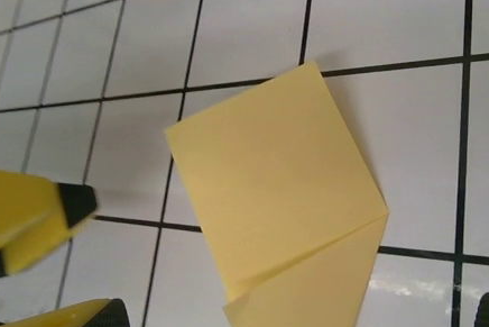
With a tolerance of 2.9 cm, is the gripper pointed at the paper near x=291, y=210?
Nope
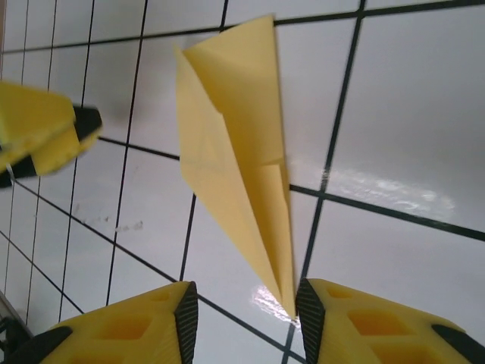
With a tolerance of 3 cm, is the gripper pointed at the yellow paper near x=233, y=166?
Yep
